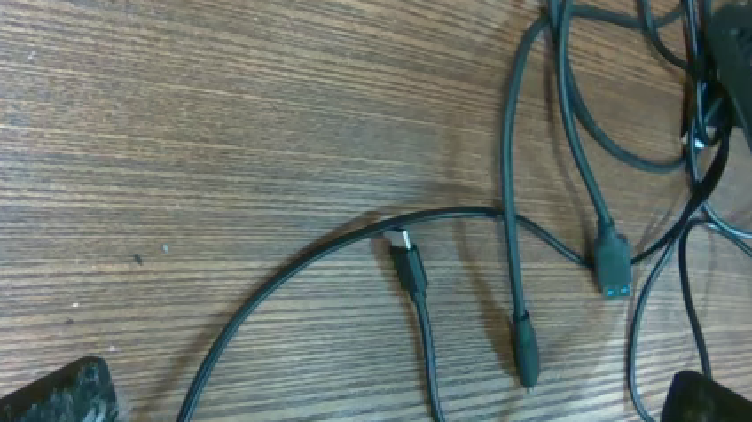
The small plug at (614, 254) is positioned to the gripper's right.
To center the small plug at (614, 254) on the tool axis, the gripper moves 95 millimeters right and 62 millimeters down.
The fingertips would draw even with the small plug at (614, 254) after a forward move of 141 millimeters.
